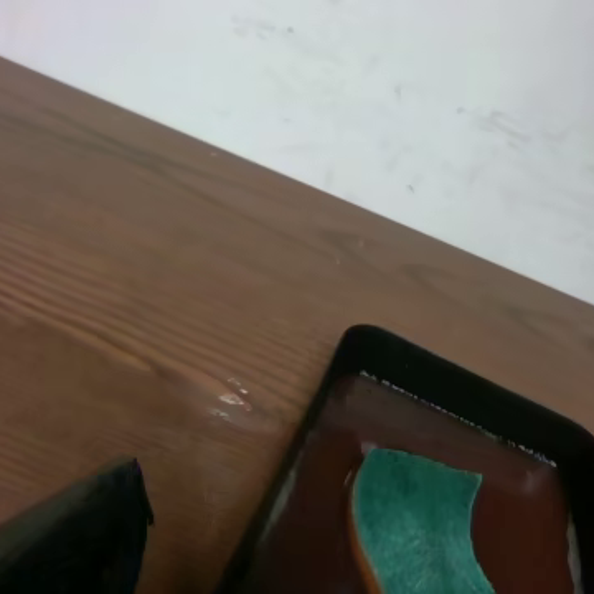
### What is the separation between the fingertips and the brown rectangular tray near (315, 515)?
A: 1.95 metres B: 0.90 metres C: 0.19 metres D: 0.42 metres
C

